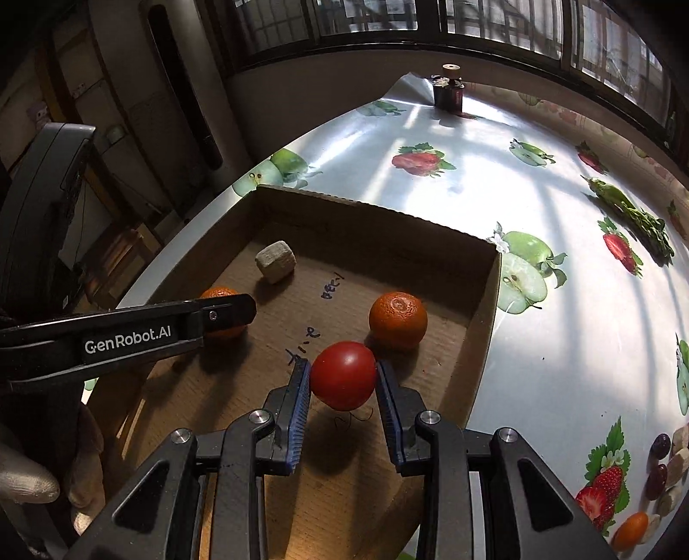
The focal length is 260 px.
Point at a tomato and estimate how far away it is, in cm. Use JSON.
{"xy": [343, 372], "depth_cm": 10.7}
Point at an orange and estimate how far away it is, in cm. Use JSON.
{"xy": [398, 319], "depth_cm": 13.6}
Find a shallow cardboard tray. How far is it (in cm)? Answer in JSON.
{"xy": [345, 504], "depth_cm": 10.7}
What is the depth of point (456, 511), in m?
0.041
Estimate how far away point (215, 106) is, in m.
1.210
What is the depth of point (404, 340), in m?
0.137
